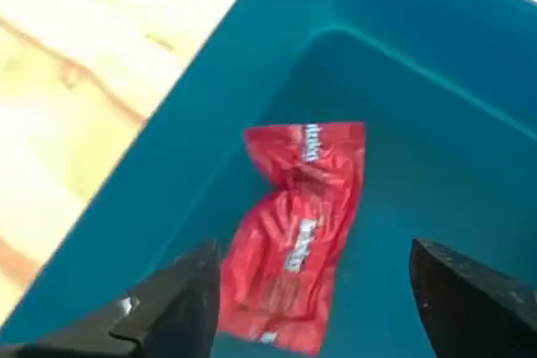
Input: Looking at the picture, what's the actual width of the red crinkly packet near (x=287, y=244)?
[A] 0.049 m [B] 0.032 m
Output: [A] 0.049 m
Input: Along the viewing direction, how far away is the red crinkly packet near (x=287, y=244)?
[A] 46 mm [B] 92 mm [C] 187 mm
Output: [C] 187 mm
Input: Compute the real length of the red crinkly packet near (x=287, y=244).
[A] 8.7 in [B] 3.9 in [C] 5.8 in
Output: [B] 3.9 in
